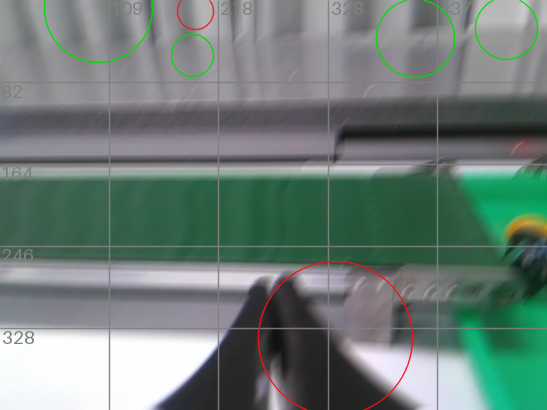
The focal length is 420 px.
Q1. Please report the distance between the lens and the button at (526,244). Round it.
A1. 13 inches

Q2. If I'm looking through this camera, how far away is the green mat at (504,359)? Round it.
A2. 11 inches

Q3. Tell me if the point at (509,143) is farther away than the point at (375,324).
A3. yes

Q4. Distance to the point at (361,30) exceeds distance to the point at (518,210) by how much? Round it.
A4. 24 inches

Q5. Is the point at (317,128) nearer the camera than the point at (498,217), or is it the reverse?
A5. the point at (498,217)

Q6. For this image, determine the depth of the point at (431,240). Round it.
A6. 12 inches

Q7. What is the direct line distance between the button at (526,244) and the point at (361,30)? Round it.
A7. 34 inches

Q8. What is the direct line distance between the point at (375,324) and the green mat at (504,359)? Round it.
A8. 3 inches

